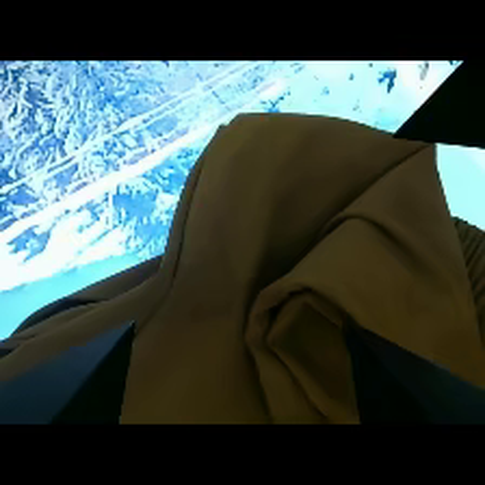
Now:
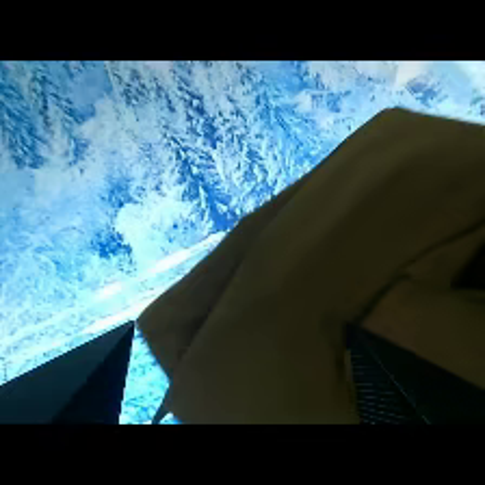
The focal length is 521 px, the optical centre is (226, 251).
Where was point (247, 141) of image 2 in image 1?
[28, 80]
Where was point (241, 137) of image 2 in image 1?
[19, 73]
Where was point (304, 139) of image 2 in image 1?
[107, 76]
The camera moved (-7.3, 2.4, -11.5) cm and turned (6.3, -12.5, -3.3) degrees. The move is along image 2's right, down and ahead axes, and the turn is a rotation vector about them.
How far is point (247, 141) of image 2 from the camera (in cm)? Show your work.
Match in image 1: (28, 80)
Lens distortion: small
Without the rotation = (28, 80) rotated by (-6.3, 12.5, 3.3) degrees = (161, 142)
Parallax in x = 161 − 247 = -86 px
Pixels from centre = 161 − 226 = -65 px
Depth = (focal length × move right − pixels from centre × move ahead) ÷ parallax = (521 × (-7.3) − (-65) × (-11.5)) ÷ (-86) = (-3803.3 − 747.5) ÷ (-86) = -4550.8 ÷ (-86) = 52.9 cm
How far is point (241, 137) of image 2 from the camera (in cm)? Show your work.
Match in image 1: (19, 73)
Lens distortion: small
Without the rotation = (19, 73) rotated by (-6.3, 12.5, 3.3) degrees = (154, 136)
Parallax in x = 154 − 241 = -87 px
Pixels from centre = 154 − 226 = -72 px
Depth = (focal length × move right − pixels from centre × move ahead) ÷ parallax = (521 × (-7.3) − (-72) × (-11.5)) ÷ (-87) = (-3803.3 − 828) ÷ (-87) = -4631.3 ÷ (-87) = 53.2 cm
